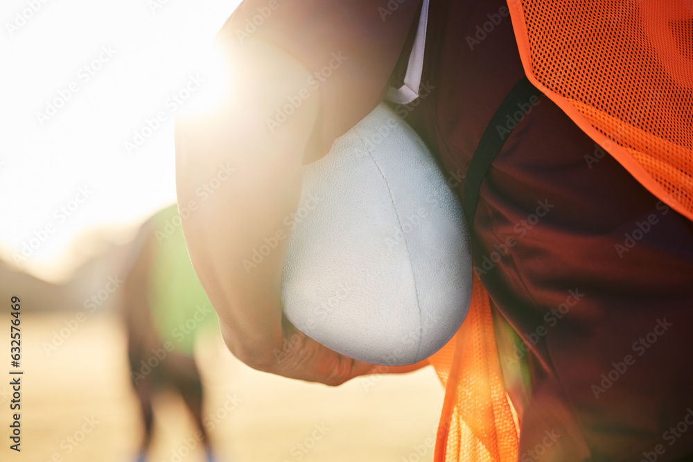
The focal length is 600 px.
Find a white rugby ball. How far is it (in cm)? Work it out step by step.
Pixel: (378, 249)
Edges: (375, 109), (380, 363)
Size in the image = √((380 - 375)² + (363 - 109)²) = 254 px
Physical size ≈ 24.0 cm
Distance = focal length · physical size / size in the image = 600 · 24.0 / 254 = 56.7 cm
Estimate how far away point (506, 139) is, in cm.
49.6
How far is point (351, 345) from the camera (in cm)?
57.8
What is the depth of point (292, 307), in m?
0.58
